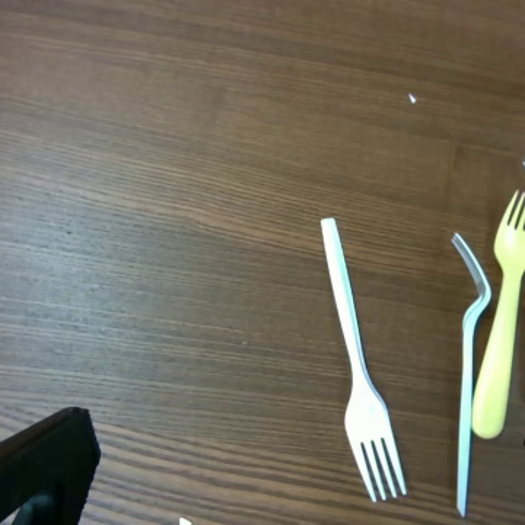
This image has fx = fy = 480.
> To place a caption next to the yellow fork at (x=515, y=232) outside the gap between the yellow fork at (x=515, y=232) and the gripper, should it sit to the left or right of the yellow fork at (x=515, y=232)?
right
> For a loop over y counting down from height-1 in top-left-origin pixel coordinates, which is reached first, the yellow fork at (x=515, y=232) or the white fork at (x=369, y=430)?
the white fork
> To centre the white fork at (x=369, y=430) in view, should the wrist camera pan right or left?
right
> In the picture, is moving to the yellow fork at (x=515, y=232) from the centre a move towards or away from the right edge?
towards
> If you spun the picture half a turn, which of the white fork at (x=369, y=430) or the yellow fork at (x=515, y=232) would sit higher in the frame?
the white fork
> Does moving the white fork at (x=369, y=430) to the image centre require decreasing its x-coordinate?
yes
